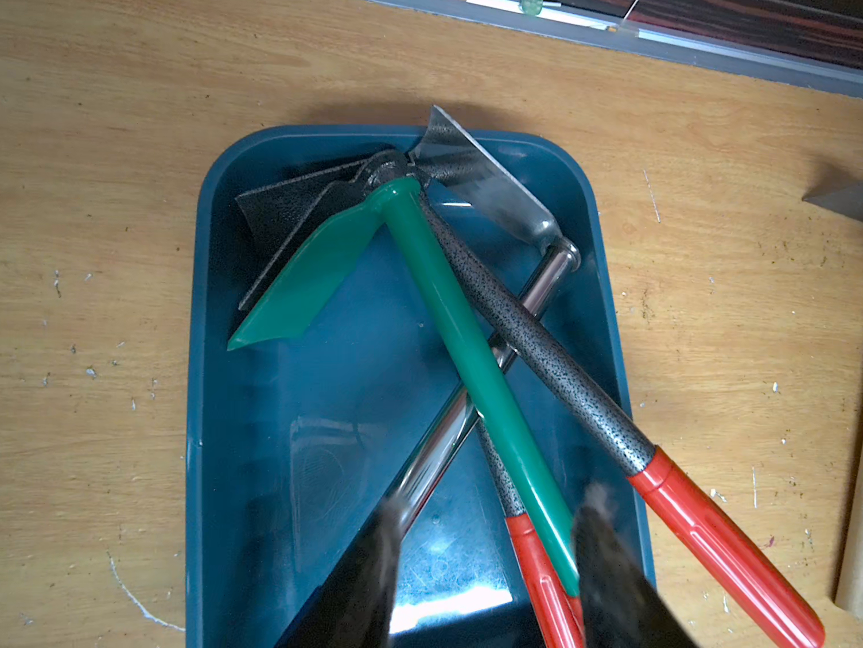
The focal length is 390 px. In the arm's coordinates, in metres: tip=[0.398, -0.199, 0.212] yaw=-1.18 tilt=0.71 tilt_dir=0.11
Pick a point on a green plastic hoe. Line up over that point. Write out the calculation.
Green plastic hoe: at (451, 329)
Spot straight below the gripper: (422, 450)
Gap right in the image ≈ 0.012 m
Gap up in the image ≈ 0.062 m
Image right, in the arm's axes = (cos(yaw), sin(yaw)) = (cos(-1.18), sin(-1.18)) = (0.381, -0.925)
Image up, in the arm's axes = (-sin(yaw), cos(yaw)) = (0.925, 0.381)
Move = gap right × image right + gap up × image up = 0.012 × (0.381, -0.925) + 0.062 × (0.925, 0.381) = (0.062, 0.013) m
New position = tip + move = (0.398, -0.199) + (0.062, 0.013) = (0.460, -0.186) m
Distance to move = √(0.062² + 0.013²) = 0.063 m
Lined up before the move (within 0.02 m)? 0.063 ≥ 0.02, so no
